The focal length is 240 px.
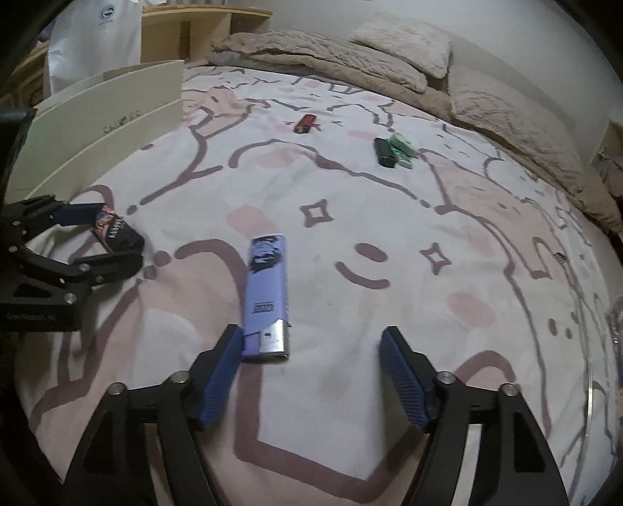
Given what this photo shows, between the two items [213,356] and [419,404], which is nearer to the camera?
[419,404]

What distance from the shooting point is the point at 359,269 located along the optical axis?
15.4 centimetres

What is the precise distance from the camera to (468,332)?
132 millimetres

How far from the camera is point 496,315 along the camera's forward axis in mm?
144

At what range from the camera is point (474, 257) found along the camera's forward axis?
0.181m

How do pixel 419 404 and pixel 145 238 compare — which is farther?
pixel 145 238

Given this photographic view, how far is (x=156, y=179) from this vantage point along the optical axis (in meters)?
0.191

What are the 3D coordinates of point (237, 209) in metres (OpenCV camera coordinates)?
(-0.058, -0.044, 0.173)

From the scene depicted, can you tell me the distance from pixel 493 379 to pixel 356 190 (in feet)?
0.633

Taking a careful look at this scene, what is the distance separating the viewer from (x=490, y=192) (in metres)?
0.296

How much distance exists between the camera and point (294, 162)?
0.740 feet

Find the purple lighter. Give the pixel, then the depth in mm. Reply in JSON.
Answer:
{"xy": [267, 300], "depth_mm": 121}

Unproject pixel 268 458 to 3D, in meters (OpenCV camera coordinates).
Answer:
(-0.019, 0.082, 0.078)

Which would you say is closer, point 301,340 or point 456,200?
point 301,340

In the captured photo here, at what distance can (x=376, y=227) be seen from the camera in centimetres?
18.3

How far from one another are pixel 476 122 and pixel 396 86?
28.7 cm

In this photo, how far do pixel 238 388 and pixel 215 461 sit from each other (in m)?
0.039
